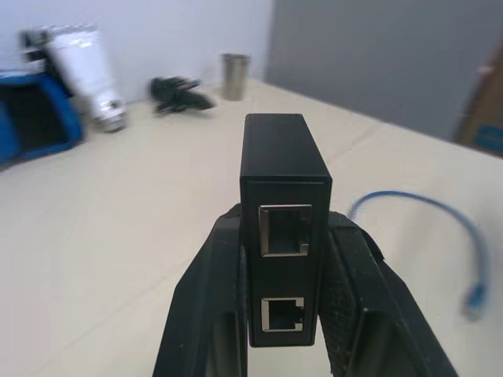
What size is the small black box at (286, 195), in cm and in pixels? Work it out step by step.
True span ≈ 7.3 cm
Opposite edges: (286, 114), (286, 345)
Span in pixels = 345 − 114 = 231 px
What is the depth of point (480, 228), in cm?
37.3
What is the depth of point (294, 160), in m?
0.076
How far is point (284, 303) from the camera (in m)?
0.080
